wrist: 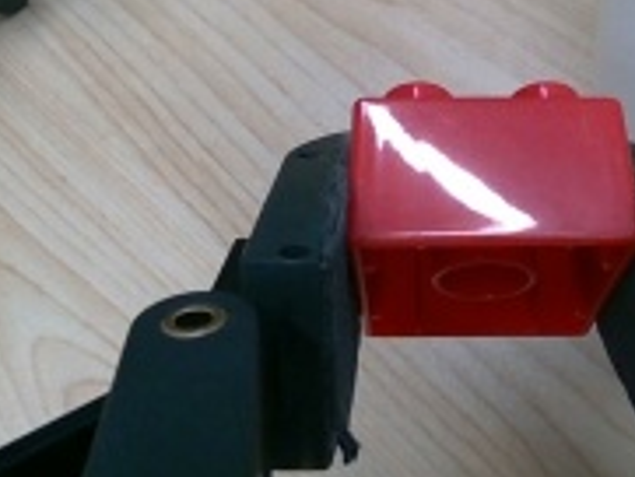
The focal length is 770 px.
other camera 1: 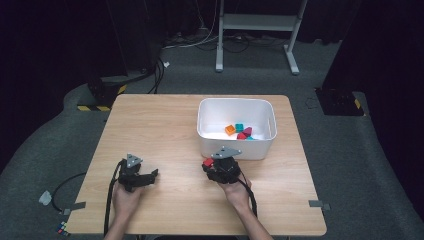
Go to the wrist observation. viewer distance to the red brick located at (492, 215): 8.6 centimetres
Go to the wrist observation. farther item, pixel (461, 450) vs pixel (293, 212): pixel (461, 450)
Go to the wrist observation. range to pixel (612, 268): 8.8 centimetres
